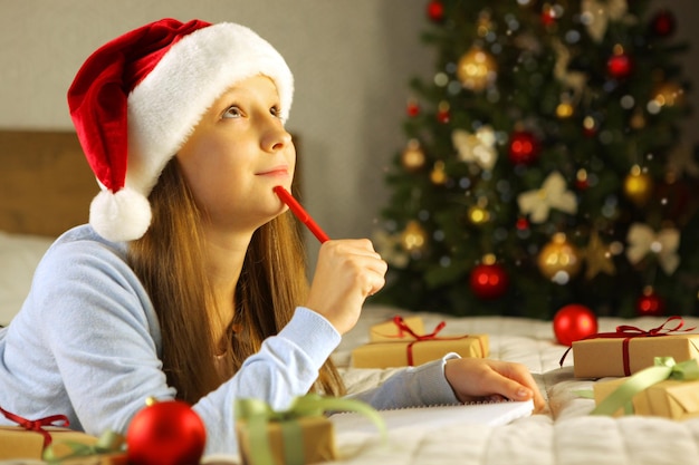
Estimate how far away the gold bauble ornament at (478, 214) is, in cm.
281.4
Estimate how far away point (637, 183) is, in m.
2.725
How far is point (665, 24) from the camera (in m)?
2.770
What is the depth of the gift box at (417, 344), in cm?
198.9
